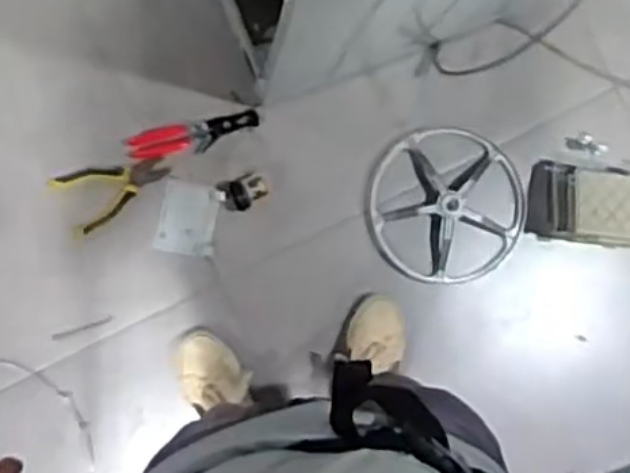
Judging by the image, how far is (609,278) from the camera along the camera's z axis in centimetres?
154.6

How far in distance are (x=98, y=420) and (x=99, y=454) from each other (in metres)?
0.054

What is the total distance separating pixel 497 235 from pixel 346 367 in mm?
888

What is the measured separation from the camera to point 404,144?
4.956 feet

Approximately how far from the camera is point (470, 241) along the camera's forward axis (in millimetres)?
1489

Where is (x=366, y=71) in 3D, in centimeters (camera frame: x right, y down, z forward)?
(8.8, -28.1, 151.8)

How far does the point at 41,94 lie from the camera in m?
1.467

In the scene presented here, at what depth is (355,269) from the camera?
1492mm

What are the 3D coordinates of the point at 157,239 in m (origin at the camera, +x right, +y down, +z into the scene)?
(-0.260, 0.005, 1.466)

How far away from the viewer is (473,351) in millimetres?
1514

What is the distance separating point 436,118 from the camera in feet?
4.993

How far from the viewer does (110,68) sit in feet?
4.844

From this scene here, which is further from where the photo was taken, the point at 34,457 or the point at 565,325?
the point at 565,325

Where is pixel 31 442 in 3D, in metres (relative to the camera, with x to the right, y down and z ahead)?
(-0.454, 0.330, 1.406)

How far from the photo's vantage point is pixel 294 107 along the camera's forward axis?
1487 millimetres

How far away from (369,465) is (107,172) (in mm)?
1033

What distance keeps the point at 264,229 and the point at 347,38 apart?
342 millimetres

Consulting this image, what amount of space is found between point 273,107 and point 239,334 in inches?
14.98

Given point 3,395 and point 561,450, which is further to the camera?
point 561,450

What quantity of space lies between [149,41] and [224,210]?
0.305 metres
